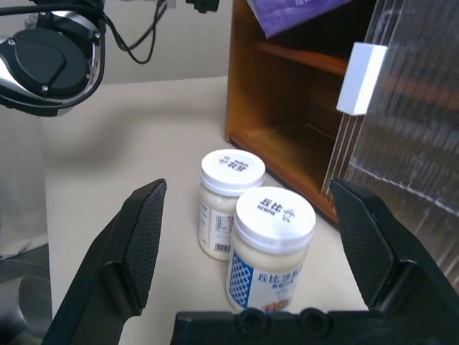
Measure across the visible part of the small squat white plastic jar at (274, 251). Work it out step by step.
Actual span ≈ 5.1 cm
Edge pixels: (232, 245), (305, 256)
Apparent span = √((305 − 232)² + (256 − 245)²) = 74 px
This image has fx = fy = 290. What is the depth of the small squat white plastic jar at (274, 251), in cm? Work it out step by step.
Depth = focal length × actual span / apparent span = 290 × 5.1 / 74 = 20.0 cm
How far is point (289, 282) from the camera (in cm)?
19.8
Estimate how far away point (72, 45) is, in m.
0.252
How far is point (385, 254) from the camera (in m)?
0.071
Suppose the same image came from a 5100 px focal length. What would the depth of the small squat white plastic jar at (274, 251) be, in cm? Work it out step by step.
Depth = focal length × actual span / apparent span = 5100 × 5.1 / 74 = 351.5 cm
